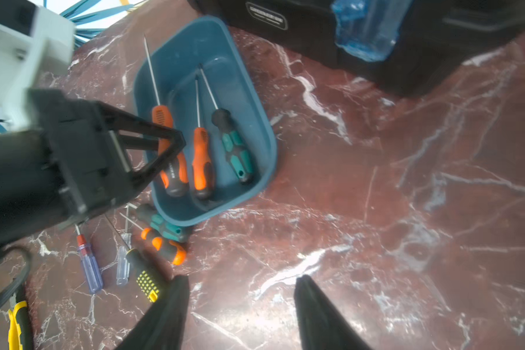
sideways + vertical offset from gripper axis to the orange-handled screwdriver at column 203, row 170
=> You'd move 54 mm left and 31 mm down.
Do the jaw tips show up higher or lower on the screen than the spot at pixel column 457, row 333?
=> In the photo, the jaw tips appear higher than the spot at pixel column 457, row 333.
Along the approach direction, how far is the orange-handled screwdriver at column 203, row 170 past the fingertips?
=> 181 mm ahead.
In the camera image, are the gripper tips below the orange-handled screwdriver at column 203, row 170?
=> Yes.
